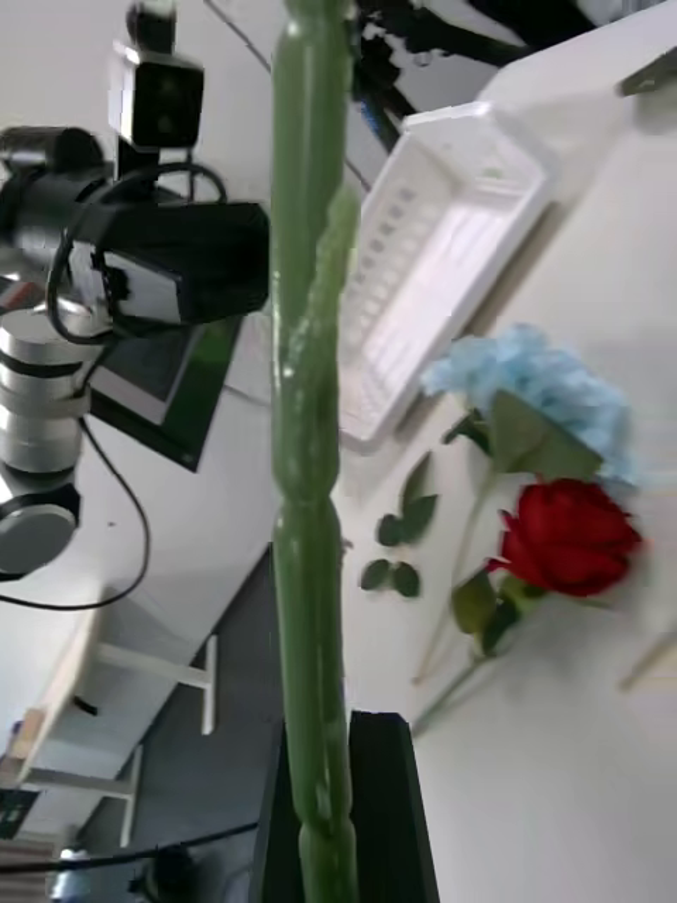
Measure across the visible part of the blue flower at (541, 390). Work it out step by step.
Real size ≈ 13.5 cm
Edges: (451, 346), (626, 431)
Apparent size = sqrt((626 - 451)^2 + (431 - 346)^2) = 195 px
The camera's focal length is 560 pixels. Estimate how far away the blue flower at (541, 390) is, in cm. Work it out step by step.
Distance from the camera = focal length * real size / apparent size = 560 * 13.5 / 195 = 38.8 cm
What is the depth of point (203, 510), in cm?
285.0
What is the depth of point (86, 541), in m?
2.787
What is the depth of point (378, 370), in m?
0.764
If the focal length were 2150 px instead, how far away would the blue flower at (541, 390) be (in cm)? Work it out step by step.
Distance from the camera = focal length * real size / apparent size = 2150 * 13.5 / 195 = 148.8 cm
